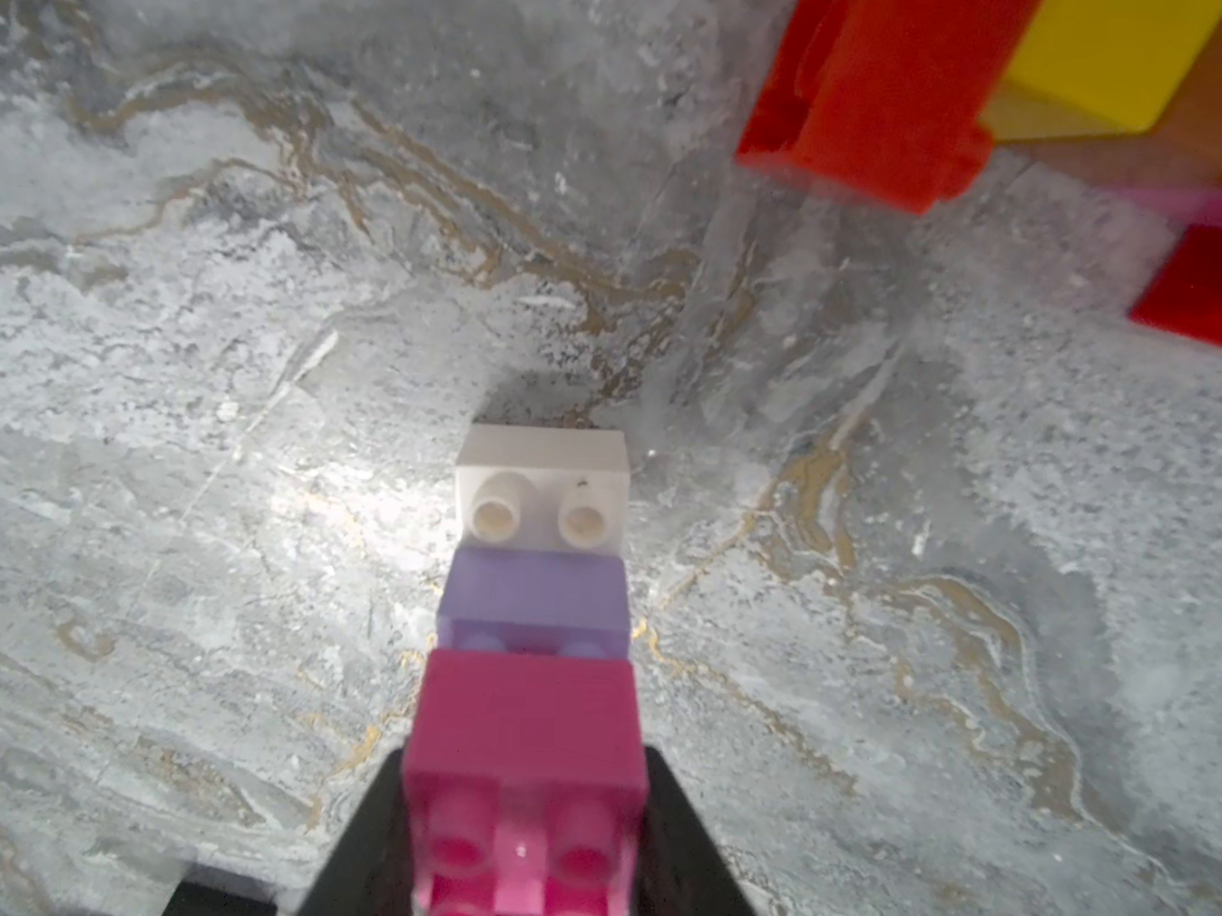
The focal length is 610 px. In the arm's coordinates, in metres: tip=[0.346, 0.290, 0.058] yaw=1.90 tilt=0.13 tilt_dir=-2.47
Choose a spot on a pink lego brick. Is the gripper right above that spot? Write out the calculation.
Pink lego brick: at (522, 753)
Where the gripper would land: (533, 784)
Offset right in the picture ~ -0.002 m
Offset up in the picture ~ 0.016 m
Picture right, in the arm's axes = (cos(yaw), sin(yaw)) = (cos(1.90), sin(1.90)) = (-0.323, 0.946)
Picture up, in the arm's axes = (-sin(yaw), cos(yaw)) = (-0.946, -0.323)
Move = offset right * picture right + offset up * picture up = -0.002 * (-0.323, 0.946) + 0.016 * (-0.946, -0.323) = (-0.014, -0.007) m
Goal = tip + move = (0.346, 0.290) + (-0.014, -0.007) = (0.332, 0.283) m
Length of the move = sqrt((-0.014)**2 + (-0.007)**2) = 0.016 m
Lined up (within 0.02 m)? 0.016 < 0.02, so yes
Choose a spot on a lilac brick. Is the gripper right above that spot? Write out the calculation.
Lilac brick: at (522, 601)
Where the gripper would land: (533, 784)
Offset right in the picture ~ -0.003 m
Offset up in the picture ~ 0.021 m
Picture right, in the arm's axes = (cos(yaw), sin(yaw)) = (cos(1.90), sin(1.90)) = (-0.323, 0.946)
Picture up, in the arm's axes = (-sin(yaw), cos(yaw)) = (-0.946, -0.323)
Move = offset right * picture right + offset up * picture up = -0.003 * (-0.323, 0.946) + 0.021 * (-0.946, -0.323) = (-0.019, -0.010) m
Goal = tip + move = (0.346, 0.290) + (-0.019, -0.010) = (0.327, 0.280) m
Length of the move = sqrt((-0.019)**2 + (-0.010)**2) = 0.021 m
Lined up (within 0.02 m)? 0.021 >= 0.02, so no
